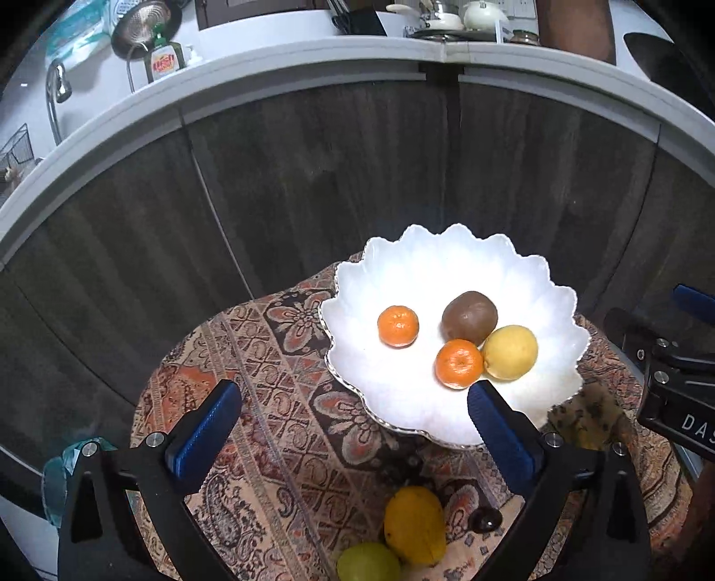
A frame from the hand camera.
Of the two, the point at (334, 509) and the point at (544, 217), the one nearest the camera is the point at (334, 509).
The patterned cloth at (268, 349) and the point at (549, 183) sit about 0.460 meters from each other.
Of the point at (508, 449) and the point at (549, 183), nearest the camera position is the point at (508, 449).
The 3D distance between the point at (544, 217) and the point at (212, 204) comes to 0.503 meters.
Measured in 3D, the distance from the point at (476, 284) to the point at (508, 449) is 0.298 meters.
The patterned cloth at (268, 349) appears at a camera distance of 0.322 meters.
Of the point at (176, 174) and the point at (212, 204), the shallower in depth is the point at (176, 174).
